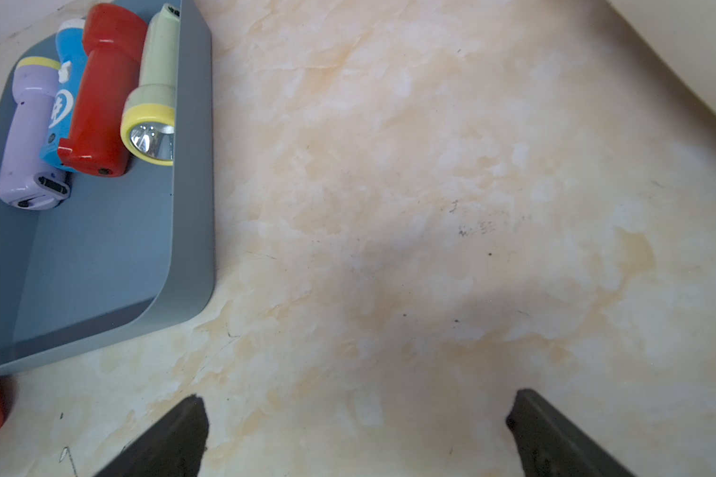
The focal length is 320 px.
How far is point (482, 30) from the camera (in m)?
0.203
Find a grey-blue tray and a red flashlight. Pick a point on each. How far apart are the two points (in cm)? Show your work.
Grey-blue tray: pixel (64, 280), depth ≈ 23.8 cm
Red flashlight: pixel (92, 150), depth ≈ 22.8 cm
Offset across the image ≈ 9.3 cm
Depth offset = 23.8 - 22.8 = 1.0 cm
Distance = √(offset across the image² + depth offset²) = √(9.3² + 1.0²) = 9.4 cm
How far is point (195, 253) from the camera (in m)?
0.184
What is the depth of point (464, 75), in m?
0.197
